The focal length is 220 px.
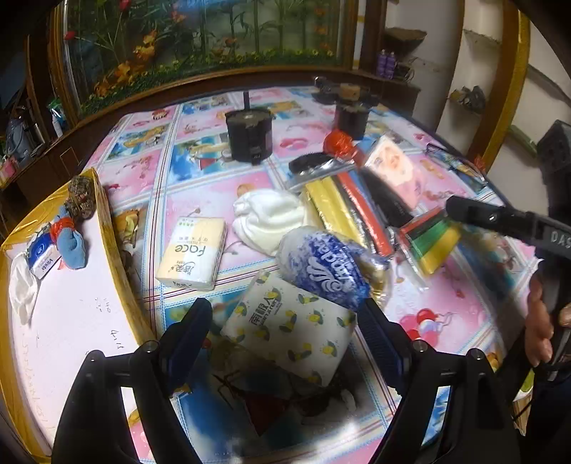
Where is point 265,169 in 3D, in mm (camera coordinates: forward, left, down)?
(269, 25, -91)

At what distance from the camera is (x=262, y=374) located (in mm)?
128

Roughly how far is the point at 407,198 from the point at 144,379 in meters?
0.254

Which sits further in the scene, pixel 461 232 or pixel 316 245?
pixel 461 232

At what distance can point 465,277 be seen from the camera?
173 mm

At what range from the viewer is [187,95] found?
3.136 feet

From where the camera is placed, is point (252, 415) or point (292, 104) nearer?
point (252, 415)

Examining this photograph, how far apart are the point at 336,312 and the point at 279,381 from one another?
0.061 m

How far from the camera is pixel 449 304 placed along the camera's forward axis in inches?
6.17

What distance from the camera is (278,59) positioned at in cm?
101.1

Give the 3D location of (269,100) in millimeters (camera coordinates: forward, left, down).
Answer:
(467, 39, -350)

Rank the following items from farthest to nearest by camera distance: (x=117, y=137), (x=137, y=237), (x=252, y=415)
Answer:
(x=117, y=137), (x=137, y=237), (x=252, y=415)

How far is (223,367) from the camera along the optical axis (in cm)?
13.0

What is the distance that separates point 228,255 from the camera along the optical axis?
0.617ft

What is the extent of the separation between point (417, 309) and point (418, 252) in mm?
50

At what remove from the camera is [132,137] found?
0.362 metres

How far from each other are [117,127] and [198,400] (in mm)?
614

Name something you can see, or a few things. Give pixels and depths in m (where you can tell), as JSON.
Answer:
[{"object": "blue sock", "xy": [73, 244]}, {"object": "gold-edged tray", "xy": [115, 257], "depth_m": 0.143}, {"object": "white cloth", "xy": [268, 221], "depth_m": 0.170}, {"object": "table", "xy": [446, 307], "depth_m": 0.155}, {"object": "small blue box", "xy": [43, 258]}, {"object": "lemon-print tissue pack", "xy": [289, 327], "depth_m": 0.125}]
